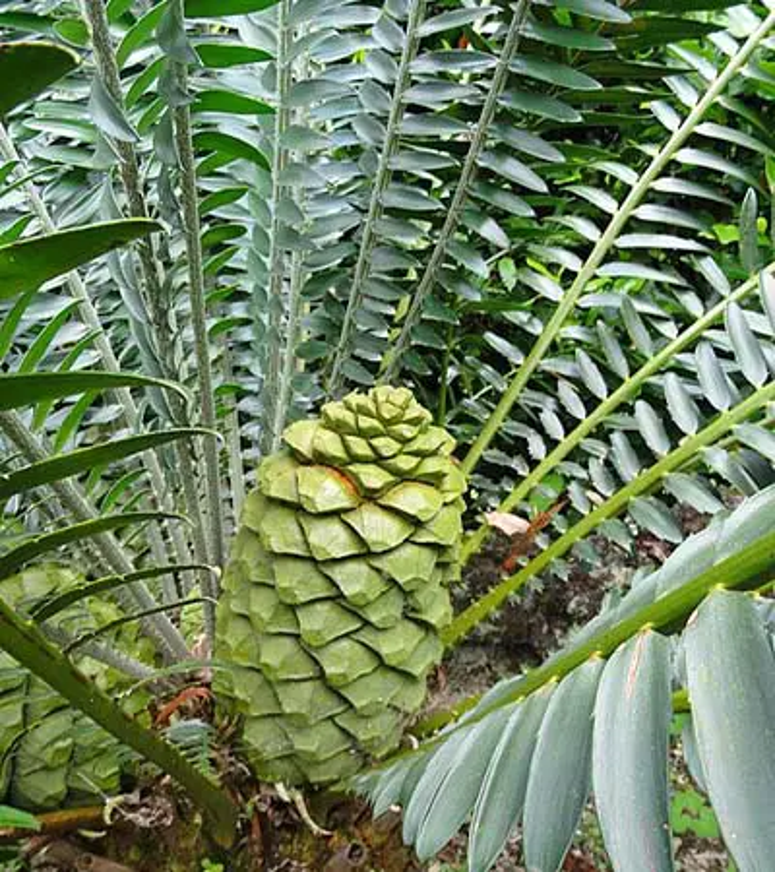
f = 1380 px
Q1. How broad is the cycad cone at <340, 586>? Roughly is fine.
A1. 0.2 metres

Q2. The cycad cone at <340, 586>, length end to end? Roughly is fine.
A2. 0.4 metres

